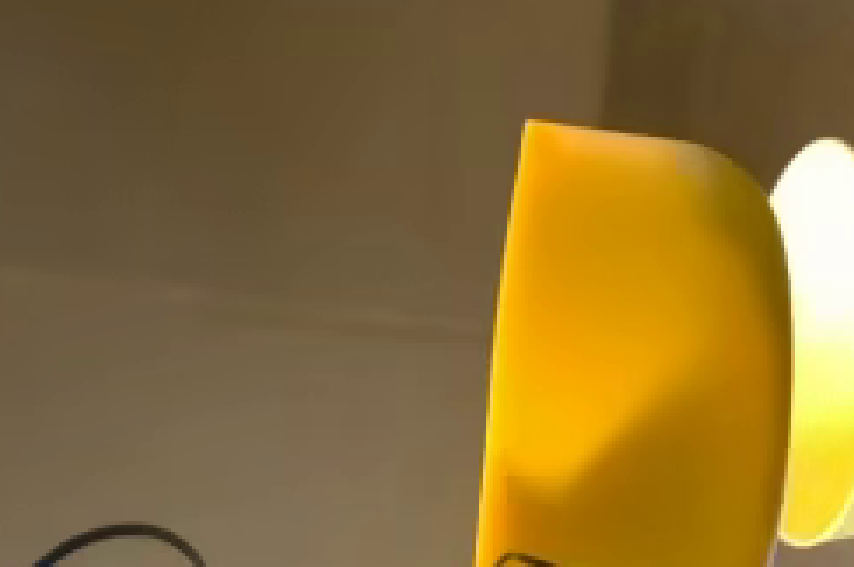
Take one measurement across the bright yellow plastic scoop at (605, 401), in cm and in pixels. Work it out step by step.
Real size ≈ 2.9 cm
Edges: (490, 391), (786, 418)
Size in pixels = sqrt((786 - 490)^2 + (418 - 391)^2) = 297 px
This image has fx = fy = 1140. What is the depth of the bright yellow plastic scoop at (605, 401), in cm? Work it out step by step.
Distance = focal length * real size / size in pixels = 1140 * 2.9 / 297 = 11.1 cm
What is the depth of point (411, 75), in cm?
112.1
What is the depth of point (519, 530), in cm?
10.6
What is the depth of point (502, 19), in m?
1.132
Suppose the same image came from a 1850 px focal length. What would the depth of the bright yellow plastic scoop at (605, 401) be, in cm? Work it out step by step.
Distance = focal length * real size / size in pixels = 1850 * 2.9 / 297 = 18.1 cm
